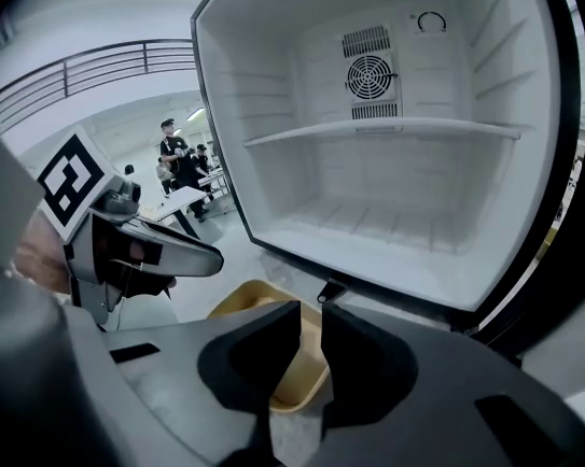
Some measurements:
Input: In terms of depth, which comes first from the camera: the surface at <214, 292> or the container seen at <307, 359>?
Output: container seen at <307, 359>
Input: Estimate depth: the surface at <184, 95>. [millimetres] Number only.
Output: 2418
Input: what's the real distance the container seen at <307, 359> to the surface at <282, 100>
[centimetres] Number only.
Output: 45.7
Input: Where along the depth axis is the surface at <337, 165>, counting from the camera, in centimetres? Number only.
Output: 34.7
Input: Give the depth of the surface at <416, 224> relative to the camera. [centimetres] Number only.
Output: 23.4
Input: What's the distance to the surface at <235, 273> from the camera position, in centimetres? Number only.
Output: 33.9
